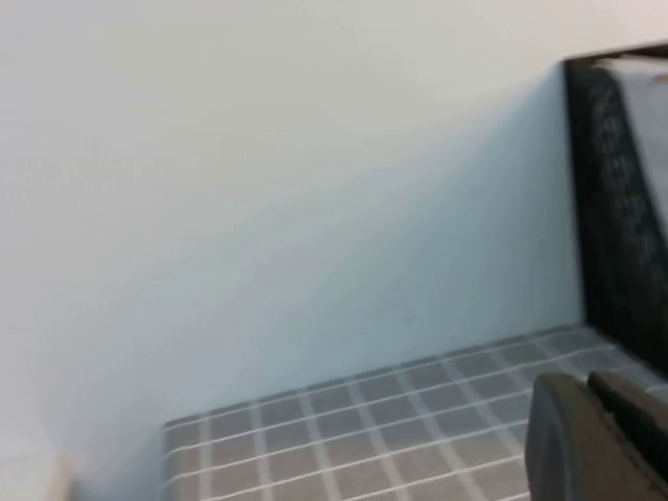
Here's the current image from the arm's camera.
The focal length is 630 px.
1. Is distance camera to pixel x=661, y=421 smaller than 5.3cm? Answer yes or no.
No.
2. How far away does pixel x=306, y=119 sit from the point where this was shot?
57.9cm.
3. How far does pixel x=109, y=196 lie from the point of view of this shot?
56.8cm.
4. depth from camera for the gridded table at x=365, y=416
59.8cm.
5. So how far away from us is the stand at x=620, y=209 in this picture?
57.9cm.
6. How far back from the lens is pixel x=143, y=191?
57.2cm.
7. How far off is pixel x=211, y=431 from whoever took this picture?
61.7cm.
